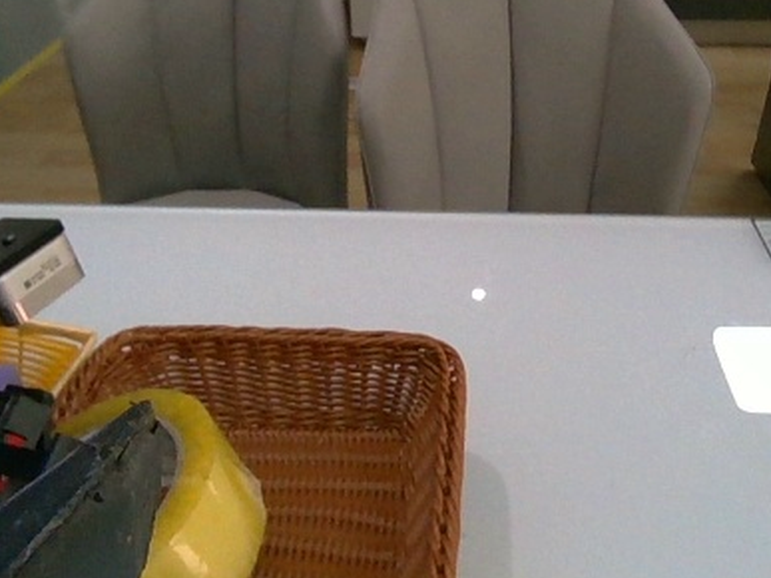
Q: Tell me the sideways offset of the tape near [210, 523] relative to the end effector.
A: Something like 9.9cm left.
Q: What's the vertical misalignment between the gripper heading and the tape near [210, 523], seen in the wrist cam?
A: 19.5cm down.
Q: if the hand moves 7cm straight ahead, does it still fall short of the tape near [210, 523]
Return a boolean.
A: true
